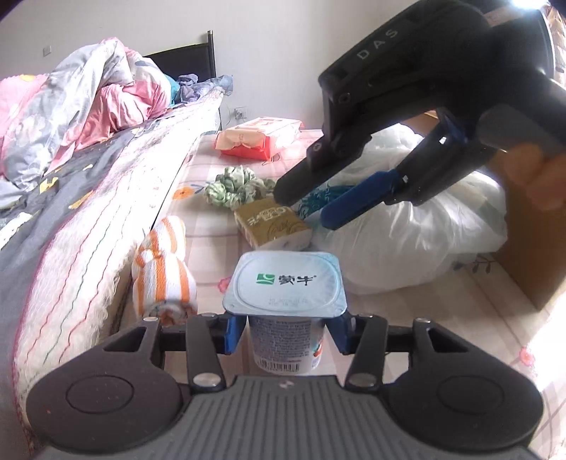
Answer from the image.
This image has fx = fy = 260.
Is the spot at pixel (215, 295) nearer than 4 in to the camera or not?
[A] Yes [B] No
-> B
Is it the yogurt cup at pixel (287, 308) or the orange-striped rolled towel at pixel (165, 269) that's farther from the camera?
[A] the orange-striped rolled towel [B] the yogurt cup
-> A
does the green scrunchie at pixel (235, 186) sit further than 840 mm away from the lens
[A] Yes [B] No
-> B
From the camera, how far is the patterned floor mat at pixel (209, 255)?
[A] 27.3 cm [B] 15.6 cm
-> A
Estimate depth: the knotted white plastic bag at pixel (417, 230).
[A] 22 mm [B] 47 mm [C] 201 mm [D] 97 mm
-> C
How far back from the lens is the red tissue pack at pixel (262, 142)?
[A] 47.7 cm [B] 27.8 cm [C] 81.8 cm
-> A
